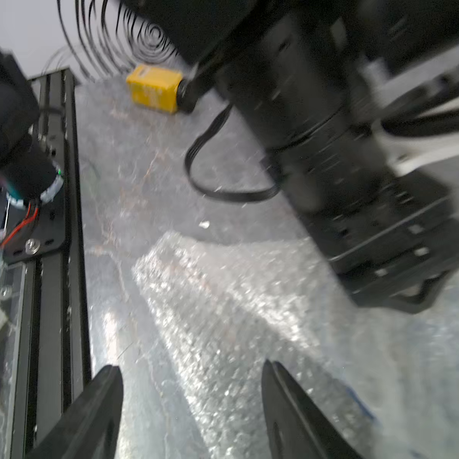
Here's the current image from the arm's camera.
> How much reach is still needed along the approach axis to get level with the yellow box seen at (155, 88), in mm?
About 354 mm.
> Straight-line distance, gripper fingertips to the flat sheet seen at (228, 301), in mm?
About 145 mm.
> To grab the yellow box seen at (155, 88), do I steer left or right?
Left.
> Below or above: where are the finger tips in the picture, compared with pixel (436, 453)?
Above.
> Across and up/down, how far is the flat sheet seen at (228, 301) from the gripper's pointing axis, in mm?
Right: 32 mm; down: 74 mm.
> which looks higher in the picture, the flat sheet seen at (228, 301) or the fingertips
The flat sheet seen at (228, 301).
